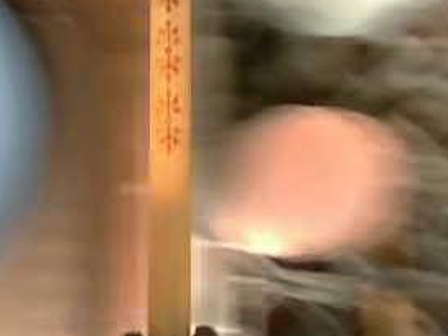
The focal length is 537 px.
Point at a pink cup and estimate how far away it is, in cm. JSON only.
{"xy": [305, 183], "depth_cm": 21.2}
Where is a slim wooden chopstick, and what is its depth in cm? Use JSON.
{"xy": [169, 132], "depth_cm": 8.8}
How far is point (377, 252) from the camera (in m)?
0.307
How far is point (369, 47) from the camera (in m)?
0.318
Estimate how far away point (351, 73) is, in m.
0.317
